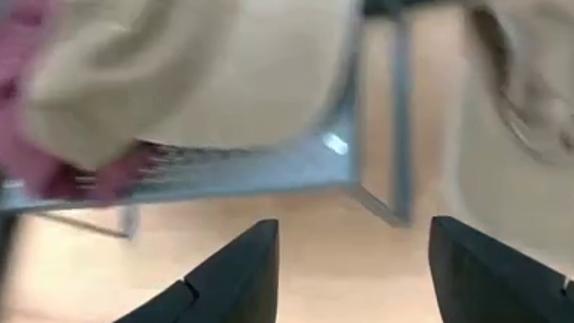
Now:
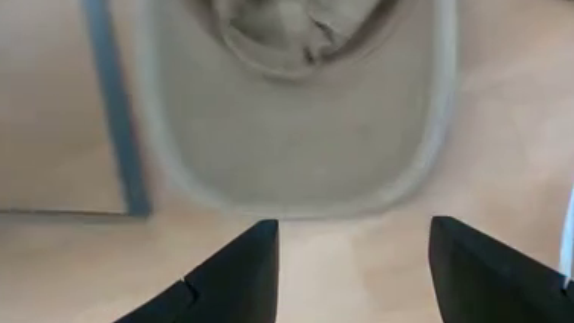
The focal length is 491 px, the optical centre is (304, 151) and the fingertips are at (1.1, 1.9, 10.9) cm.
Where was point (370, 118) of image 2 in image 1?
out of view
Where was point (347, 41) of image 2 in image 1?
out of view
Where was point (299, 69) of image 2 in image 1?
[554, 149]
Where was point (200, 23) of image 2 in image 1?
[491, 102]
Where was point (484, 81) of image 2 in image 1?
out of view
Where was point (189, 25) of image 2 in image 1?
[485, 102]
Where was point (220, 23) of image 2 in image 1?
[502, 104]
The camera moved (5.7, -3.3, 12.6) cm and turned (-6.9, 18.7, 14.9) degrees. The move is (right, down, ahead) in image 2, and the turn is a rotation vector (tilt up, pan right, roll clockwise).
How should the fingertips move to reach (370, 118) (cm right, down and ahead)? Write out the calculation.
Same point in image 1: out of view, so can't triangulate
Estimated depth ≈ 27.7 cm
Right of the camera = (x - centre x) * depth / focal length = (370 - 304) * 27.7 / 491 = 3.7 cm
Down from the camera = (y - centre y) * depth / focal length = (118 - 151) * 27.7 / 491 = -1.9 cm
From the fingertips = (right, down, depth) - fingertips = (3.7, -1.9, 27.7) - (1.1, 1.9, 10.9) = (2.6, -3.8, 16.8) cm
Between the fingers? no
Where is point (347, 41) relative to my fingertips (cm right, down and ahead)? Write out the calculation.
Same point in image 1: out of view, so can't triangulate
Estimated depth ≈ 26.8 cm
Right of the camera = (x - centre x) * depth / focal length = (347 - 304) * 26.8 / 491 = 2.3 cm
Down from the camera = (y - centre y) * depth / focal length = (41 - 151) * 26.8 / 491 = -6.0 cm
From the fingertips = (right, down, depth) - fingertips = (2.3, -6.0, 26.8) - (1.1, 1.9, 10.9) = (1.2, -7.9, 15.9) cm
Between the fingers? no
